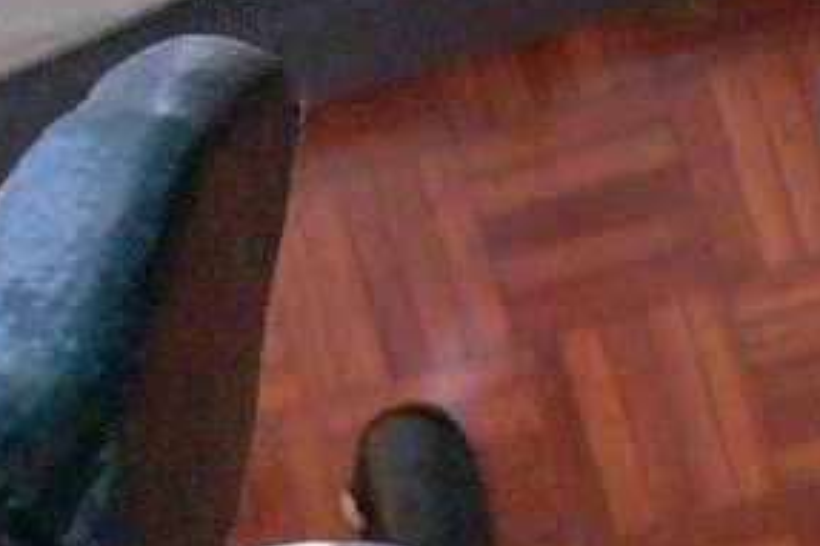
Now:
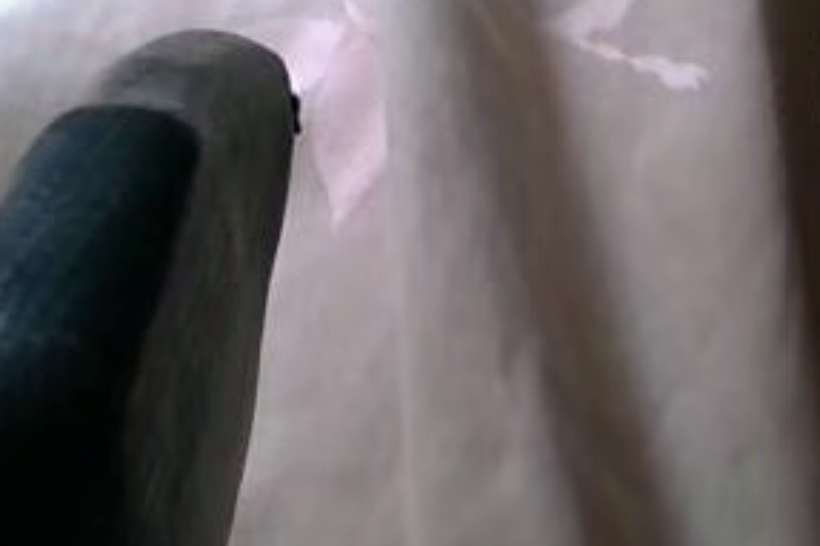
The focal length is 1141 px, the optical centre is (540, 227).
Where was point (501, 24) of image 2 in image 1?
out of view
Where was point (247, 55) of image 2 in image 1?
on the gripper
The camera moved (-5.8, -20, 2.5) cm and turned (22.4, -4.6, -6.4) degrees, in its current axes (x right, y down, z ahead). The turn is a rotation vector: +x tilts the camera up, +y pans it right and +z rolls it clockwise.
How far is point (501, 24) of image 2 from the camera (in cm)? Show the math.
Match in image 1: out of view, so can't triangulate
Depth by eye ≈ 18.6 cm
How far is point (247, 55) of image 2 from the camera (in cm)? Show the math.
Match in image 1: it moves with the camera, so can't triangulate
Depth by eye ≈ 9.0 cm
